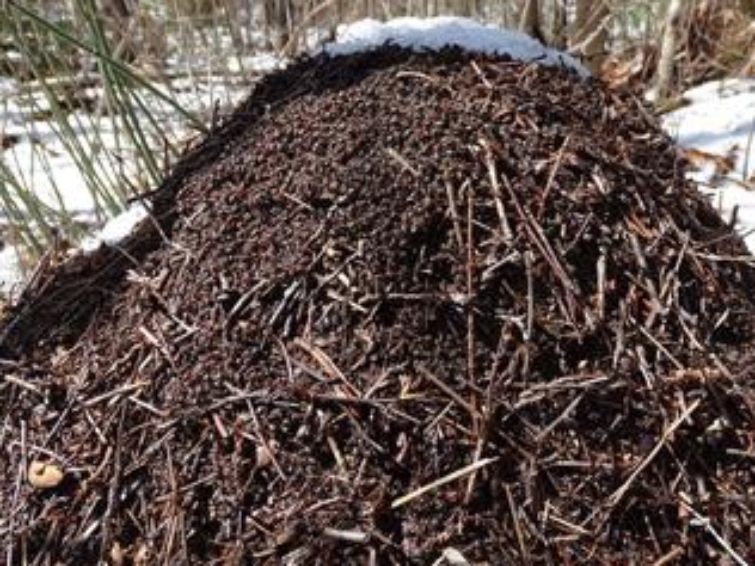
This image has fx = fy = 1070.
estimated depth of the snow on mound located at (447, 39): 129.4 cm
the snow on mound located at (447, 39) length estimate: 31.0 cm
